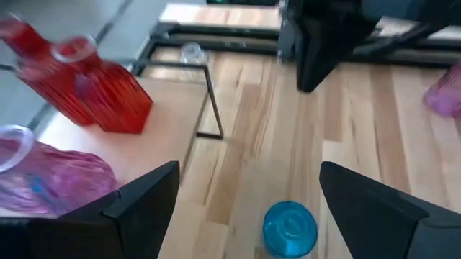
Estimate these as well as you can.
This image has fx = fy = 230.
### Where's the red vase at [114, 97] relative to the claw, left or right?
left

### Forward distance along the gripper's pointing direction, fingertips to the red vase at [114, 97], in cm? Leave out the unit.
14.2

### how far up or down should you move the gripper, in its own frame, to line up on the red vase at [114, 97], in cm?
0.6 up

